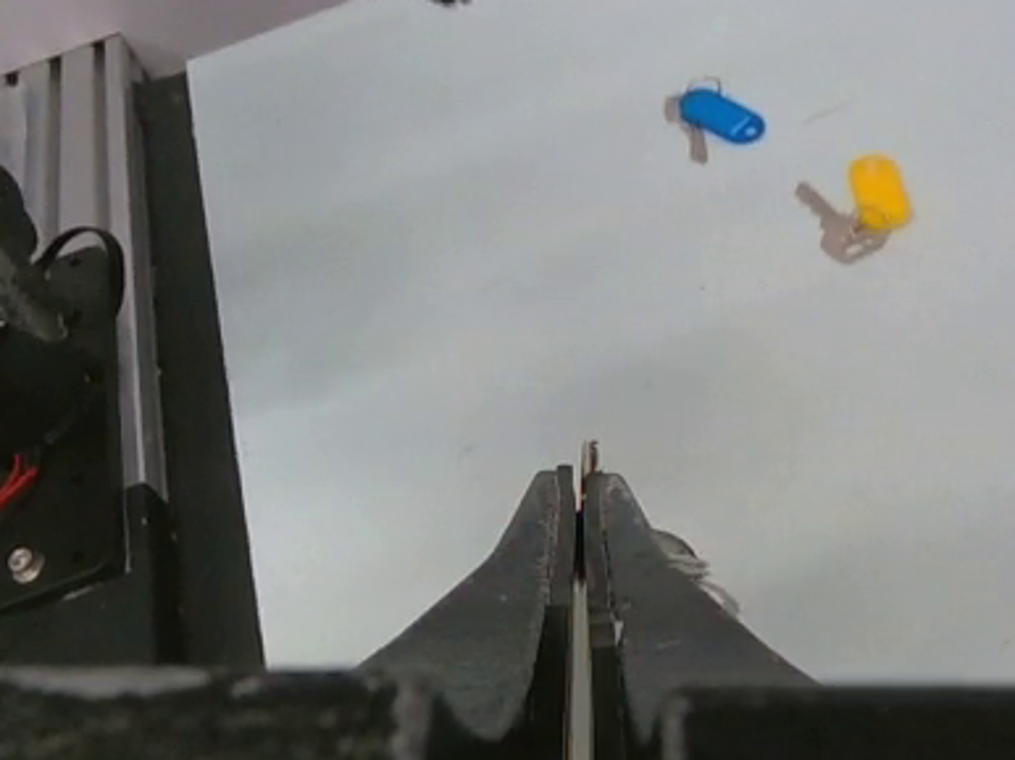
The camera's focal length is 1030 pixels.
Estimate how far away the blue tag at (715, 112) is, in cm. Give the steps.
Actual span ≈ 4.7 cm
Edges: (680, 97), (762, 133)
Apparent span = √((762 - 680)² + (133 - 97)²) = 90 px
Depth = focal length × actual span / apparent span = 1030 × 4.7 / 90 = 53.8 cm
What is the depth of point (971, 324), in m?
0.414
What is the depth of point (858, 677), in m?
0.339
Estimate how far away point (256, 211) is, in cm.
53.4
